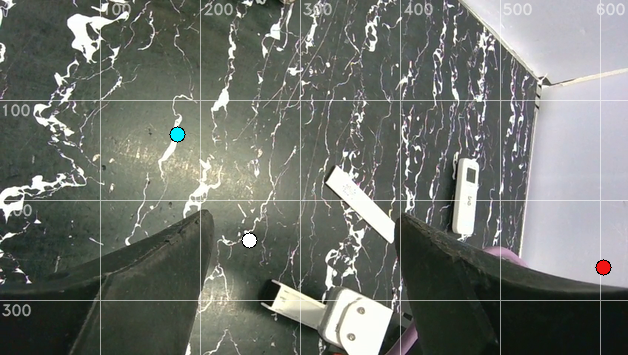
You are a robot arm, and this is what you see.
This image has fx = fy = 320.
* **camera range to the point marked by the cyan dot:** 0.309 metres
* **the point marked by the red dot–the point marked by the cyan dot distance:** 0.832 metres
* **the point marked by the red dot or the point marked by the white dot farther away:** the point marked by the red dot
